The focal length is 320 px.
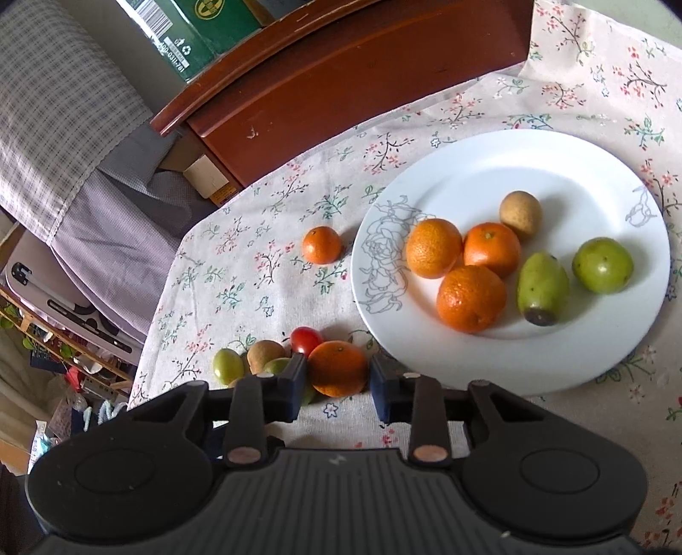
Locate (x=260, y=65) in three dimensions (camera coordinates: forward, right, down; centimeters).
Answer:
(26.6, -8.0, -23.1)

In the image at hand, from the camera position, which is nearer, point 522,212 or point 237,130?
point 522,212

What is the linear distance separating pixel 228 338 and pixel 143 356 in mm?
151

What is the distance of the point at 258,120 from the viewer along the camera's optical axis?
0.322 metres

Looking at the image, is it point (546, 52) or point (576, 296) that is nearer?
point (576, 296)

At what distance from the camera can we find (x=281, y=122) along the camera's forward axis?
0.325 m

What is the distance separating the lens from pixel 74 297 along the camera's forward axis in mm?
599

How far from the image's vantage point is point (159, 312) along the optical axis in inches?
13.94

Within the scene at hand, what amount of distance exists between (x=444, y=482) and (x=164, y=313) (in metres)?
0.377

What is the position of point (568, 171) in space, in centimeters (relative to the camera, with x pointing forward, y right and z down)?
(16.4, 15.9, -7.9)

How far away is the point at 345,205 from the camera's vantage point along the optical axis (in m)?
0.277

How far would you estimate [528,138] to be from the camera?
0.190 m

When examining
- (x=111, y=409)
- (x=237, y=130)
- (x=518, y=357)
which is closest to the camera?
(x=518, y=357)

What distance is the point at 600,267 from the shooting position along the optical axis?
0.106 metres

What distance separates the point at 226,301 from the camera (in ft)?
0.957

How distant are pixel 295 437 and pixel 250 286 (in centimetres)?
15.3

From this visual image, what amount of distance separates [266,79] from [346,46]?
91 millimetres

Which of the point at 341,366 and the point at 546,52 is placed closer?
the point at 341,366

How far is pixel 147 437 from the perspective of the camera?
5.5 cm

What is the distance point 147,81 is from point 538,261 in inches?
33.47

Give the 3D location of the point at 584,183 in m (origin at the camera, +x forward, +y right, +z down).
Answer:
(0.153, 0.163, -0.068)

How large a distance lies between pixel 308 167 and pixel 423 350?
0.883 ft

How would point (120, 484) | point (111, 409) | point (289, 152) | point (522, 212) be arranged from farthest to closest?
point (111, 409), point (289, 152), point (522, 212), point (120, 484)
